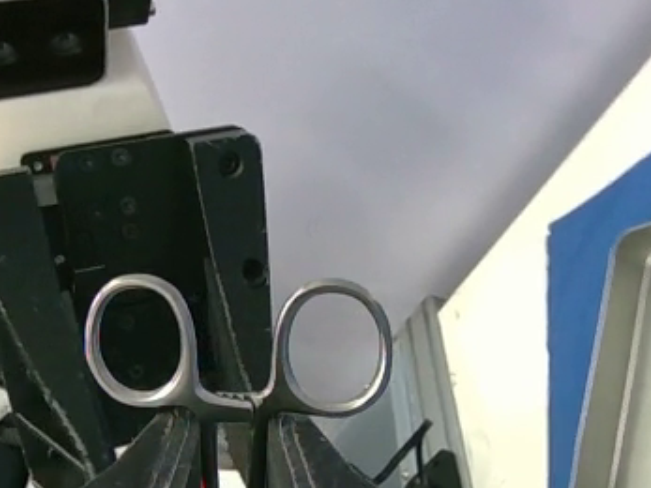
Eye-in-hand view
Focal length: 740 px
Operator: Looking at this photo, would you say pixel (169, 40) is nearer to the camera than pixel (149, 483)? Write 1 for yes and 0 for no.
Robot: 0
Operator: Please estimate how far pixel (149, 483) lies from pixel (169, 40). I need it in centimetres.
Robot: 58.1
Operator: Could you estimate how far pixel (428, 381) is from the camera (centimetres)?
Robot: 71.7
